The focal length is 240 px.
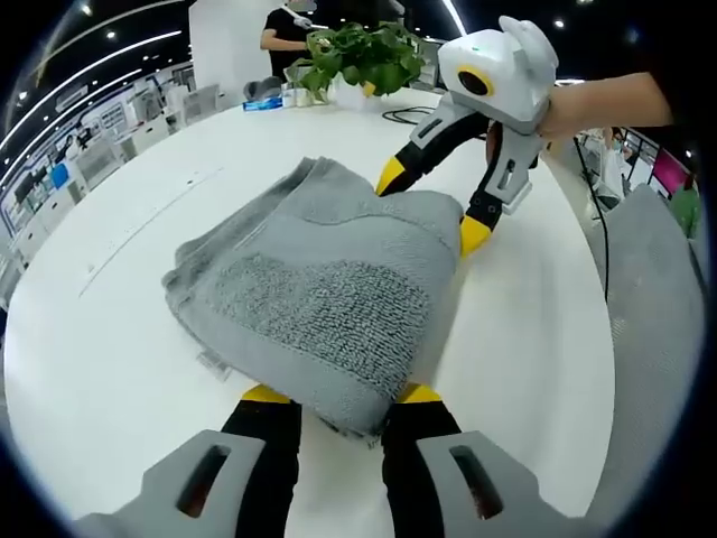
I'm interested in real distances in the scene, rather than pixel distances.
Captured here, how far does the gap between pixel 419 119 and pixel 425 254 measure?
578mm

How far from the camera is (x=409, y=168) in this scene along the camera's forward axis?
0.629 feet

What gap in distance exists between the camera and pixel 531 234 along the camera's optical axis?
22.2 centimetres

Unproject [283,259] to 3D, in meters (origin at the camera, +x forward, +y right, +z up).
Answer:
(0.141, -0.040, 0.008)

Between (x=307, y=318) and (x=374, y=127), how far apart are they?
18.60 inches

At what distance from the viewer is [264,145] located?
36.6 centimetres

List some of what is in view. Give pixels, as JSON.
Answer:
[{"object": "white table", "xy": [101, 370]}]

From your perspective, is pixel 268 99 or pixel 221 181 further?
pixel 268 99

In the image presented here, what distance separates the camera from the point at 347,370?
0.291 feet

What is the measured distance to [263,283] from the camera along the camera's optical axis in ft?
0.419

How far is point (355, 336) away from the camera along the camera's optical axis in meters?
0.098

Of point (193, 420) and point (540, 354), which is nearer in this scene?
point (193, 420)

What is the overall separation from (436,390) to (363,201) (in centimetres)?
15.1

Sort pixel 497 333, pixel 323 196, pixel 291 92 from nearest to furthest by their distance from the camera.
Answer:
pixel 497 333 < pixel 323 196 < pixel 291 92

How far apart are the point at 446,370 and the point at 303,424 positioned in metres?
0.090

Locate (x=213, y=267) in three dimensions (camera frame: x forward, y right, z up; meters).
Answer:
(0.149, -0.097, 0.004)

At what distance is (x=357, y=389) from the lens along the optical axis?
0.276ft

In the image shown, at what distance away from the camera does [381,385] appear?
8.7 centimetres
